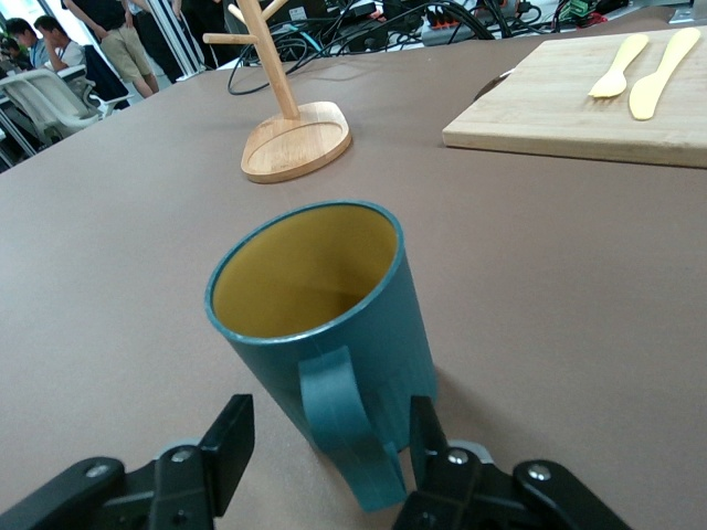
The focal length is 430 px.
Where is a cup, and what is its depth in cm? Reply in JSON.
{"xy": [313, 300], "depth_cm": 21.9}
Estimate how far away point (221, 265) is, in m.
0.177
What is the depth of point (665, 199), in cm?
27.6
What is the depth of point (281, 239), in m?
0.197
